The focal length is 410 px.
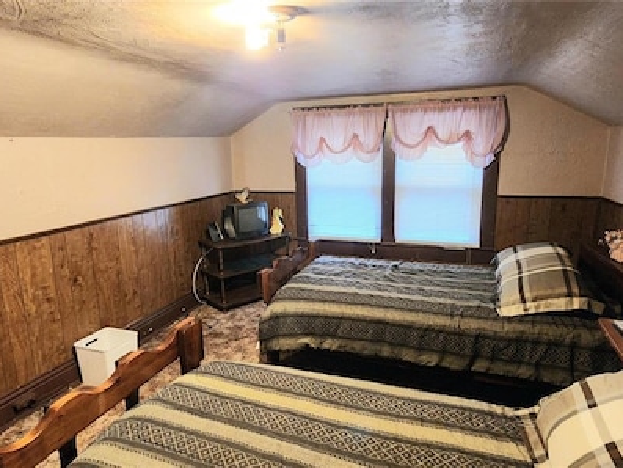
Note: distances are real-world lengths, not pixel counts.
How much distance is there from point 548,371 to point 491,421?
91 centimetres

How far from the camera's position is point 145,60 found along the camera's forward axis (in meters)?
2.16

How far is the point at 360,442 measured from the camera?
4.24 ft

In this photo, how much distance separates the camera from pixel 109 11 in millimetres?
1496

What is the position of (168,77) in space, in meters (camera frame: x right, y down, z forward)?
(-0.88, -0.96, 2.54)

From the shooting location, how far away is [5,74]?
1857 mm

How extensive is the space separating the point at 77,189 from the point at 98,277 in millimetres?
639

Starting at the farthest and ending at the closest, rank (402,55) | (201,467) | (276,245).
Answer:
(276,245), (402,55), (201,467)

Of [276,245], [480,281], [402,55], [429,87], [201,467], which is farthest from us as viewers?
[276,245]

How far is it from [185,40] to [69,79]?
70 cm

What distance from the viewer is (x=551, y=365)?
2069 millimetres

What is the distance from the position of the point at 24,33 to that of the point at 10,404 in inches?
79.4

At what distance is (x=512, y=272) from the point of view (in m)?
2.48

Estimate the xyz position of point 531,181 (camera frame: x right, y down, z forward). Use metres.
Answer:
(1.87, -0.45, 3.54)

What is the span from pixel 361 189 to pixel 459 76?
4.65 feet

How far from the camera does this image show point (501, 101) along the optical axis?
3409 mm

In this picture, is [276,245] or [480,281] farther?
[276,245]

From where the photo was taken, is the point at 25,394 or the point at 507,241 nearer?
the point at 25,394

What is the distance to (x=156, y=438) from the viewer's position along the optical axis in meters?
1.30

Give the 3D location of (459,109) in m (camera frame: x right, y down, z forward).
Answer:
(1.25, -1.06, 3.52)

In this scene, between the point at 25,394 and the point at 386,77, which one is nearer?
the point at 25,394

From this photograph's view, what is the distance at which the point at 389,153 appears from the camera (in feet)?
12.7

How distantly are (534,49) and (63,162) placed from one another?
281 centimetres
